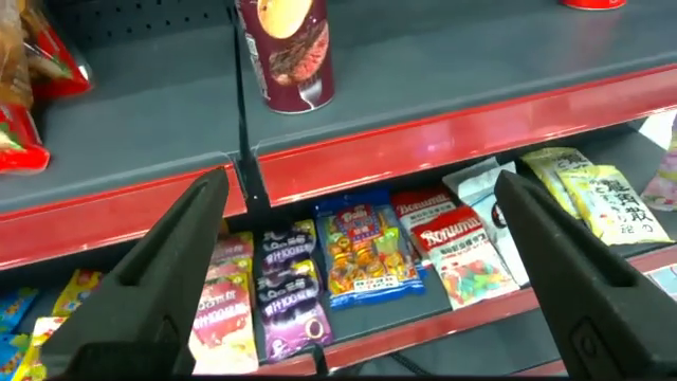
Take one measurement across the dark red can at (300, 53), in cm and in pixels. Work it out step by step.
Physical span ≈ 6.4 cm
Opposite edges: (250, 58), (331, 51)
Apparent span = sqrt((331 - 250)^2 + (58 - 51)^2) = 81 px
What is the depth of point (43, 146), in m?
0.301
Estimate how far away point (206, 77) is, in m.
0.354
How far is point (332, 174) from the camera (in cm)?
26.9
